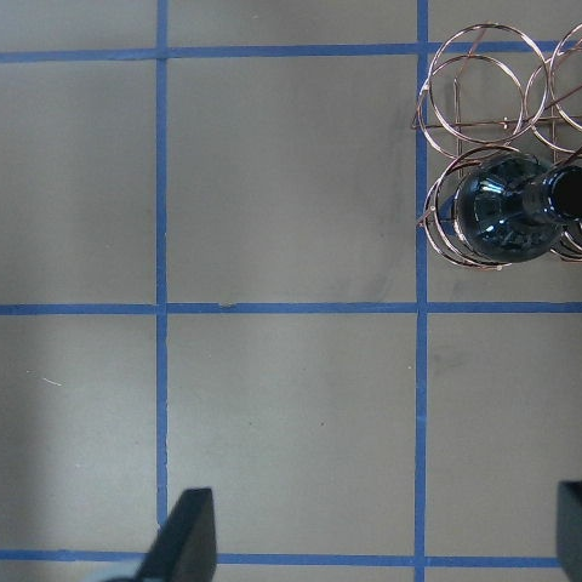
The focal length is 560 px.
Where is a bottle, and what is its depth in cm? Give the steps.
Pixel: (513, 205)
Edge pixels: (486, 159), (556, 242)
Apparent size = sqrt((556 - 486)^2 + (242 - 159)^2) = 109 px
True size: about 6.8 cm
Depth = focal length * true size / apparent size = 560 * 6.8 / 109 = 34.9 cm
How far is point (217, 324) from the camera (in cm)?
52.9
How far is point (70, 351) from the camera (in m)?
0.53
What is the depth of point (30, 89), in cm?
52.7
